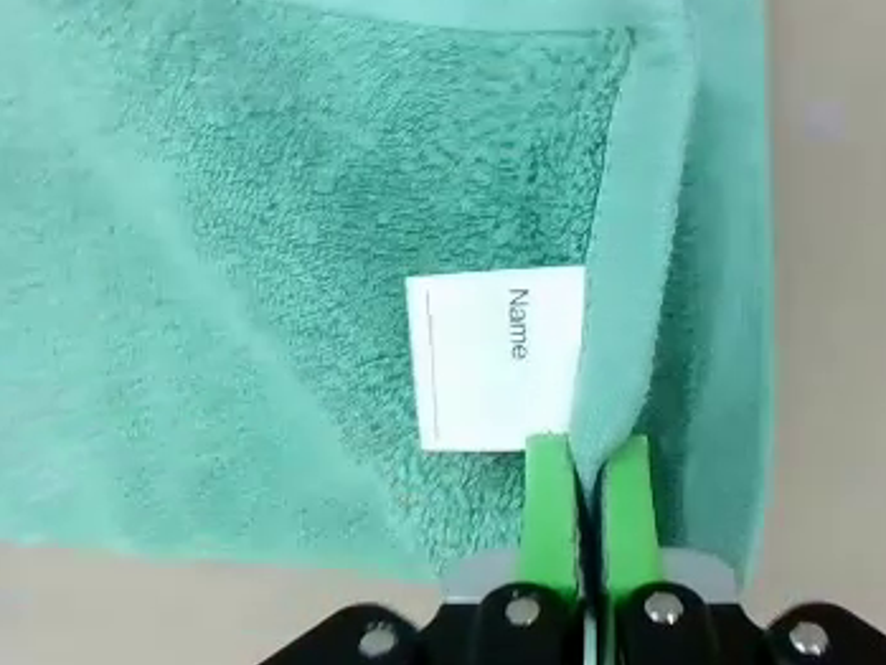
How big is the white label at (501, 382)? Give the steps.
Actual span: about 2.9 cm
Edges: (494, 272), (506, 452)
Span in the image = sqrt((506 - 494)^2 + (452 - 272)^2) = 180 px
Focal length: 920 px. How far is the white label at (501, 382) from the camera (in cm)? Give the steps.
Distance = focal length * actual span / span in the image = 920 * 2.9 / 180 = 14.8 cm
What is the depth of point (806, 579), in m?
0.241
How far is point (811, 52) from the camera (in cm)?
20.8
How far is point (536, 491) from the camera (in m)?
0.128
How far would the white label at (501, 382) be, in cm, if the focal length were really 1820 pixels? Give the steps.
Distance = focal length * actual span / span in the image = 1820 * 2.9 / 180 = 29.3 cm
